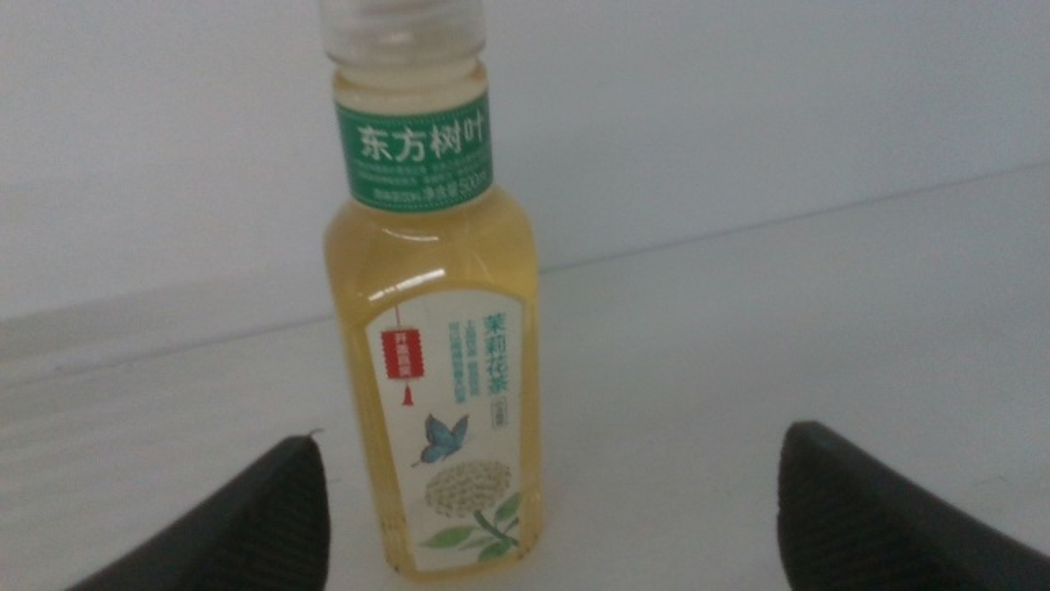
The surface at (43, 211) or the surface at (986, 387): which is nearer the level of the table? surface at (986, 387)
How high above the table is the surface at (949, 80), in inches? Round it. 3
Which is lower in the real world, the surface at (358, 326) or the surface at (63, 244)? surface at (63, 244)
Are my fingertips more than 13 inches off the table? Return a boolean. False
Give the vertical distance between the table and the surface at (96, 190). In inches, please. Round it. 4
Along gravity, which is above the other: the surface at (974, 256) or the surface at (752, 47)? surface at (752, 47)
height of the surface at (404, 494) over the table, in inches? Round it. 2
